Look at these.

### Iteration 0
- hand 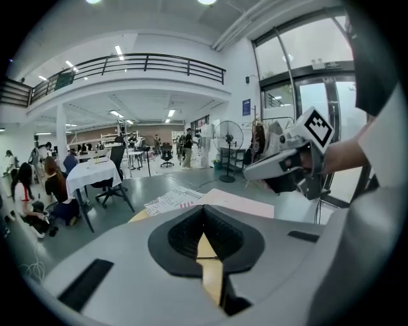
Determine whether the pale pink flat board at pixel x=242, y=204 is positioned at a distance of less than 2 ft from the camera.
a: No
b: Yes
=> b: Yes
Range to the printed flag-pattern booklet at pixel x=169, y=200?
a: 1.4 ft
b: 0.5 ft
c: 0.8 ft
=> a: 1.4 ft
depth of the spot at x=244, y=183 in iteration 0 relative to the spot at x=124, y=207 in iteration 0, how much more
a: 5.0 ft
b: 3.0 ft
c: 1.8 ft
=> b: 3.0 ft

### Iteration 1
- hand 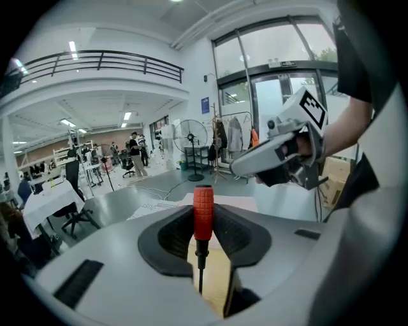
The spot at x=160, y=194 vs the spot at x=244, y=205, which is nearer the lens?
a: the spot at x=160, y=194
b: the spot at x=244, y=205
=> b: the spot at x=244, y=205
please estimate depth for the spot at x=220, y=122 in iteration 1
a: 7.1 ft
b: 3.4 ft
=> a: 7.1 ft
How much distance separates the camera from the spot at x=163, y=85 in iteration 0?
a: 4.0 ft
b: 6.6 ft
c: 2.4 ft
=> b: 6.6 ft
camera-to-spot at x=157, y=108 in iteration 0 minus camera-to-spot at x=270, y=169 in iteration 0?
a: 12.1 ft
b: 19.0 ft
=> a: 12.1 ft
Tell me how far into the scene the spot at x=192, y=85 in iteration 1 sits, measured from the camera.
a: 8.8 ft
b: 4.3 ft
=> a: 8.8 ft
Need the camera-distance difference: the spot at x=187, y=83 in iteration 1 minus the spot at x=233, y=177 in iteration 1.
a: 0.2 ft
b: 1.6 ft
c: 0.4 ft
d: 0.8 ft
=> b: 1.6 ft
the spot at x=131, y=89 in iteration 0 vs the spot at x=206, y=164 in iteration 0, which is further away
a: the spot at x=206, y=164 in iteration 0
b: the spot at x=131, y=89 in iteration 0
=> a: the spot at x=206, y=164 in iteration 0
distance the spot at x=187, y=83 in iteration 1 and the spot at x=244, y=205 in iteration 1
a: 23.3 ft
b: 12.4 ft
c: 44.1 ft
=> b: 12.4 ft
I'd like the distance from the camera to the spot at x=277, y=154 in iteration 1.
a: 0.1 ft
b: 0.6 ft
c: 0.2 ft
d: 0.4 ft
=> d: 0.4 ft
